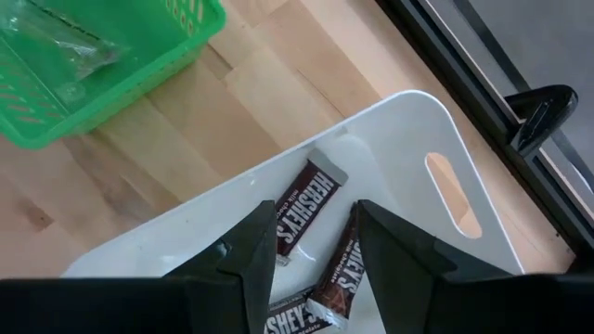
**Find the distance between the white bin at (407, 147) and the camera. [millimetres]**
188 millimetres.

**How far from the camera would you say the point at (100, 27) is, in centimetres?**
18.6 centimetres.

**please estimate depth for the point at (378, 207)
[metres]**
0.100 metres.

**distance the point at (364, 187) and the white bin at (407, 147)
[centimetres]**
4.9 centimetres.

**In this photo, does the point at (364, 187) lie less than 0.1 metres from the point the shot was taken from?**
No.

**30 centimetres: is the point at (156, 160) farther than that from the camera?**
No.

